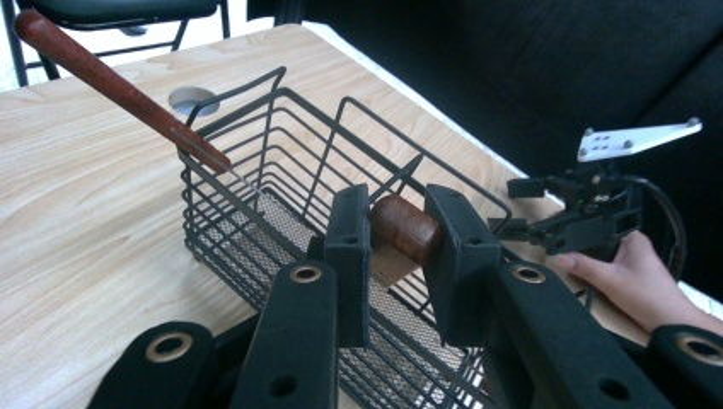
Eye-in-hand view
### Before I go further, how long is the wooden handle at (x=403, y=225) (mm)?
19 millimetres, roughly.

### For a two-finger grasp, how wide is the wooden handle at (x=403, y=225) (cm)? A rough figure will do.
That'd be about 1 centimetre.

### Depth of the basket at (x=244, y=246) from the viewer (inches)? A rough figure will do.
Looks like 12 inches.

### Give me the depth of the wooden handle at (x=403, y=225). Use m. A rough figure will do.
I'd estimate 0.09 metres.

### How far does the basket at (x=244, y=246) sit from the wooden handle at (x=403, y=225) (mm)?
Looks like 228 millimetres.

